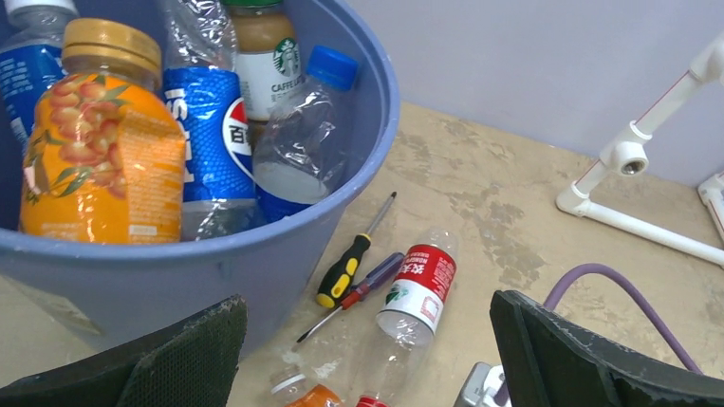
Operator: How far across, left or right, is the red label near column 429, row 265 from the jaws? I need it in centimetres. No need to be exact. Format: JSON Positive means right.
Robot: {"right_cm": 4}
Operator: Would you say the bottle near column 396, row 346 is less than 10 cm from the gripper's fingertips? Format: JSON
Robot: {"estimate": false}
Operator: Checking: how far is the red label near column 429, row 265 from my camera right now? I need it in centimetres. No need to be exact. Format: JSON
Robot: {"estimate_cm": 44}
